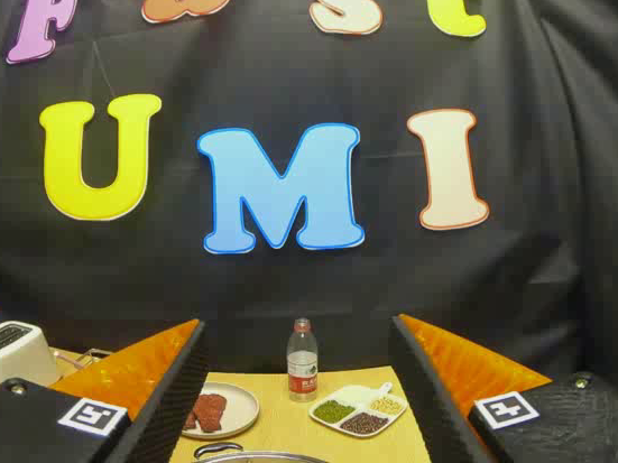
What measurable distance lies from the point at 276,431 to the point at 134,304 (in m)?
0.444

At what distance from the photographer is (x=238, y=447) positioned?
1.722ft

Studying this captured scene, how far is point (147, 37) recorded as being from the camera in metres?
0.671

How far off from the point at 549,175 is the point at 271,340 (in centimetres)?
79.2

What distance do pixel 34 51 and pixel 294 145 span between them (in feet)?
2.589

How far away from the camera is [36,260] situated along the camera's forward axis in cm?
68.4

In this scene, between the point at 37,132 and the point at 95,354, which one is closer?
the point at 37,132

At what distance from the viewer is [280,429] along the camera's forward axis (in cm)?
59.2

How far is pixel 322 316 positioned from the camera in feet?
2.618

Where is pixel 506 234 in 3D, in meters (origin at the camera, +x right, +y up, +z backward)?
(0.465, -0.026, -0.763)

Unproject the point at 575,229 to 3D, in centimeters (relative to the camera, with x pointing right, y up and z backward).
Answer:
(65.1, -2.6, -70.7)

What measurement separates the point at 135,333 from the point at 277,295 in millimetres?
361

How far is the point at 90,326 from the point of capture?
2.417ft

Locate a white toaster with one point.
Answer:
(7, 352)

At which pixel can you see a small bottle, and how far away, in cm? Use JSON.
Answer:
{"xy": [302, 360], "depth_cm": 67.6}

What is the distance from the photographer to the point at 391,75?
748 mm

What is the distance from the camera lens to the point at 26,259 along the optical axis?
0.677m
